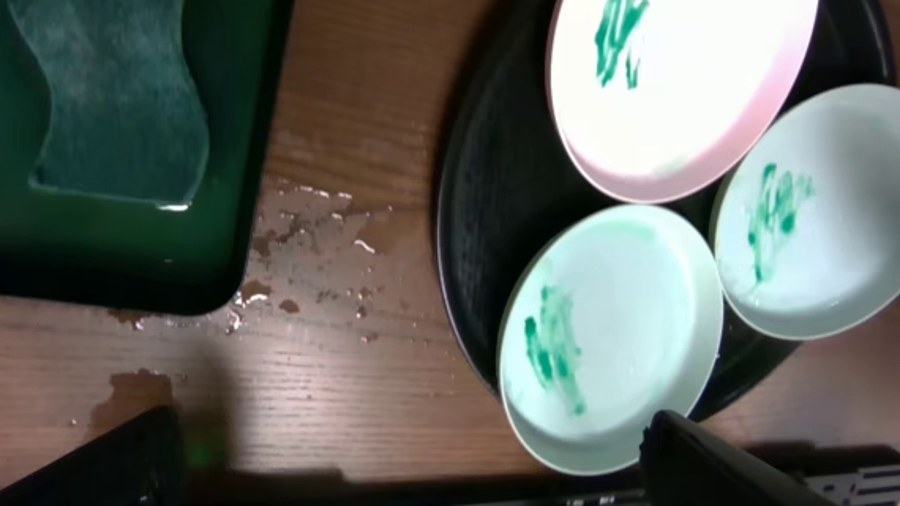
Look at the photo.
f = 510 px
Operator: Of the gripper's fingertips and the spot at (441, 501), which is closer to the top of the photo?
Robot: The gripper's fingertips.
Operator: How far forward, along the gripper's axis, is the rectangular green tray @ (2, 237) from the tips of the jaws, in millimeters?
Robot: 150 millimeters.
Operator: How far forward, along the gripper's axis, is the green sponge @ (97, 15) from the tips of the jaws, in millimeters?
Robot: 157 millimeters.
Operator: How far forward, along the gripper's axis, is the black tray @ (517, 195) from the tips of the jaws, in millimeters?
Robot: 228 millimeters.
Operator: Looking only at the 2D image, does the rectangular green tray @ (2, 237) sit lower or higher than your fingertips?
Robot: Higher.
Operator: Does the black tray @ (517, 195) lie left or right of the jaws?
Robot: Right.
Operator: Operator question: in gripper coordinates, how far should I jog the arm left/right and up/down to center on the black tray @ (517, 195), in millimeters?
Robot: Right by 63 millimeters; down by 34 millimeters.
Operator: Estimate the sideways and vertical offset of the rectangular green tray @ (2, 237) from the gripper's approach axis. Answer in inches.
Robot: Left by 7.7 inches; down by 1.1 inches.
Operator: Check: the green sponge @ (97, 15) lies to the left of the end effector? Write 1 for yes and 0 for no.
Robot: 1
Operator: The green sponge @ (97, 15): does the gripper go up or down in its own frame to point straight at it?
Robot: Up.
